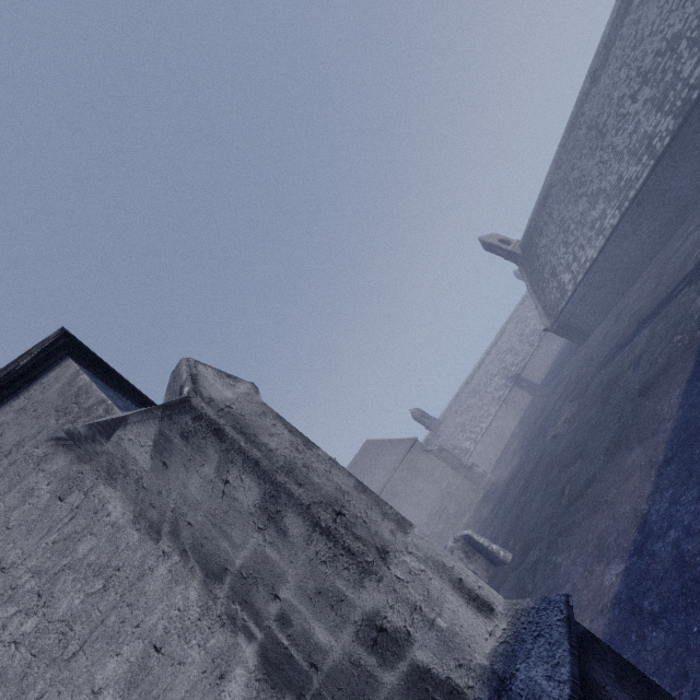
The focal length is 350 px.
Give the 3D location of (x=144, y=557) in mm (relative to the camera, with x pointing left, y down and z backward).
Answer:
(1693, 1711, -2889)

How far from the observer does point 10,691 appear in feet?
8.16

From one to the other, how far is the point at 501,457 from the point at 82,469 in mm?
41856

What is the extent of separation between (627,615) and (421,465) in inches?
1085

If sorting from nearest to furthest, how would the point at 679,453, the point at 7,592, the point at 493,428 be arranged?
the point at 7,592
the point at 679,453
the point at 493,428

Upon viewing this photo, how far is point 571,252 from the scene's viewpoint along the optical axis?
26.7m

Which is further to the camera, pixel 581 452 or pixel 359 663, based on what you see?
pixel 581 452

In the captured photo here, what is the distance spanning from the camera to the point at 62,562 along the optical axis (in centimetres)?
292

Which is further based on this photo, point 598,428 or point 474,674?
point 598,428

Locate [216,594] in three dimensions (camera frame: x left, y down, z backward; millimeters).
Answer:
(1012, 1846, -2643)

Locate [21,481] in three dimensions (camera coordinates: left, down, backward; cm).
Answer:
(313, 126, -334)

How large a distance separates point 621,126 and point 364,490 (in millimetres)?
28172

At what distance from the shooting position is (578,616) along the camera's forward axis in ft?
22.8

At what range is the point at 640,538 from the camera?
651 centimetres

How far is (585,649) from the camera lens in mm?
1791

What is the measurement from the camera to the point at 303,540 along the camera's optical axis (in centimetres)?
216

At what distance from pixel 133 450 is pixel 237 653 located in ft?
5.69

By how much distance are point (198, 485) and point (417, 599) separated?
172 centimetres

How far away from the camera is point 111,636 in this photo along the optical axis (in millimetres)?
2615

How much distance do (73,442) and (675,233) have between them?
28206 millimetres

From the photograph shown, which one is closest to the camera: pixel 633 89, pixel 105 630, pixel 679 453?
pixel 105 630

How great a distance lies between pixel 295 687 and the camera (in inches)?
90.0

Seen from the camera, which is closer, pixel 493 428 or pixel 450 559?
pixel 450 559
